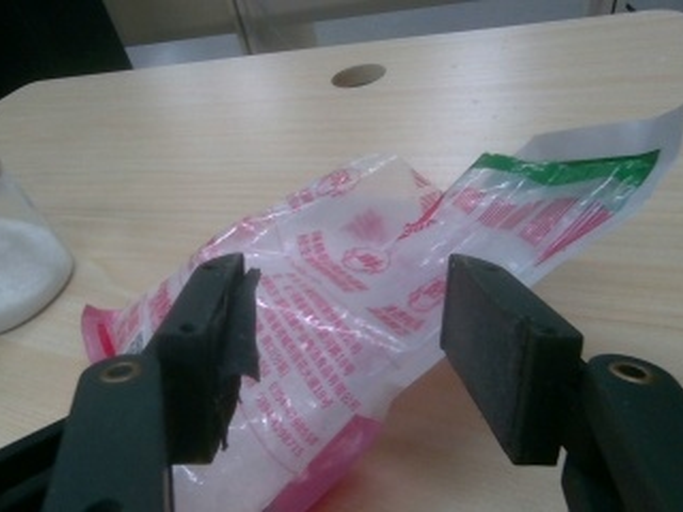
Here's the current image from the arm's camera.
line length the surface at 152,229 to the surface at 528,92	0.281 metres
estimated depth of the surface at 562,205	0.149 metres
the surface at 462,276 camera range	0.095 metres
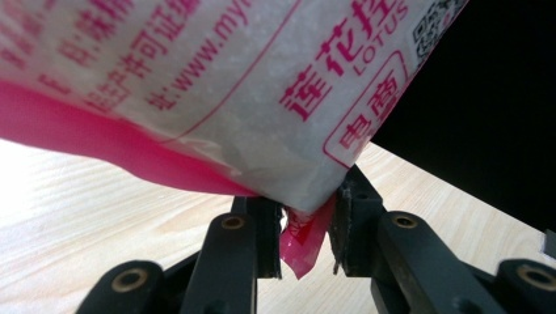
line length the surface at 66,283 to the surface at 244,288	0.135 metres
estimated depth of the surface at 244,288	0.051 metres
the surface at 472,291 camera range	0.050 metres
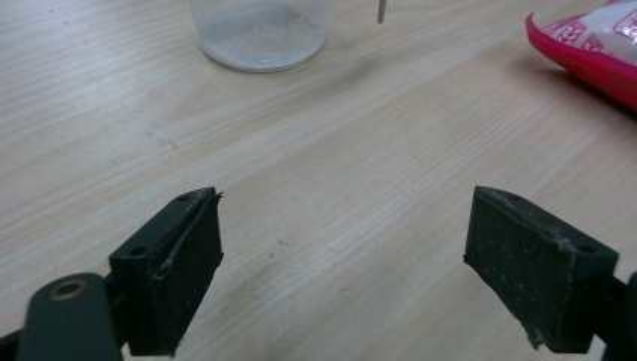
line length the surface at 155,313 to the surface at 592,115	0.212 metres
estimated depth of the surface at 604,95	0.177 metres
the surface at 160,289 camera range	0.062 metres
